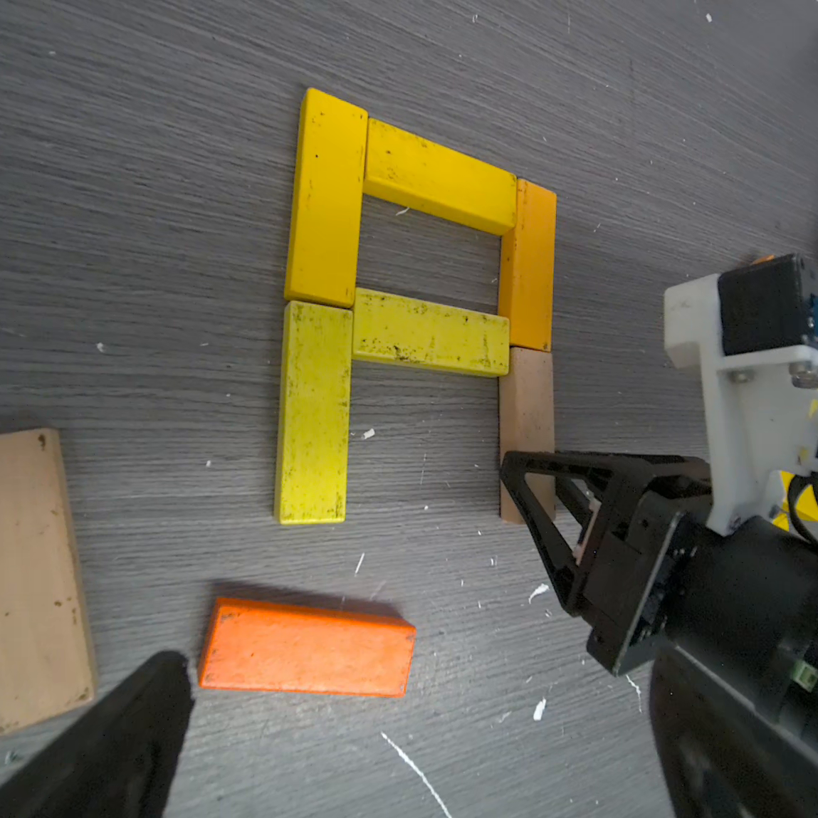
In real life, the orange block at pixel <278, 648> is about 8.8 centimetres long.
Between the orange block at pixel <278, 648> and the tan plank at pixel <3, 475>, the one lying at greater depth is the orange block.
